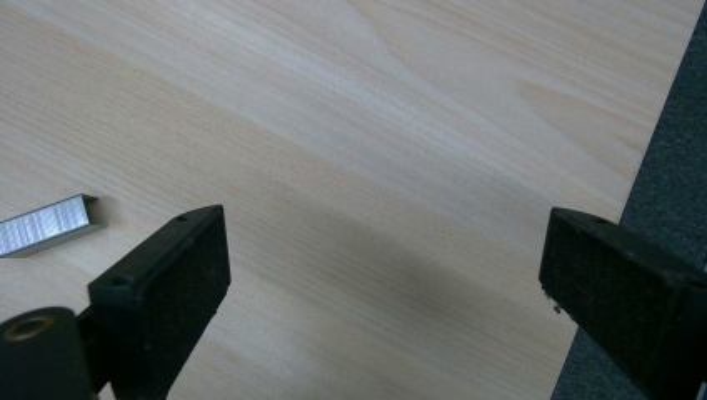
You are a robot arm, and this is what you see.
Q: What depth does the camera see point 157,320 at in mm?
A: Roughly 62 millimetres.
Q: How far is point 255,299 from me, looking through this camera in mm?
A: Roughly 136 millimetres.
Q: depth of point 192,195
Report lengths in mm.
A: Roughly 141 millimetres.
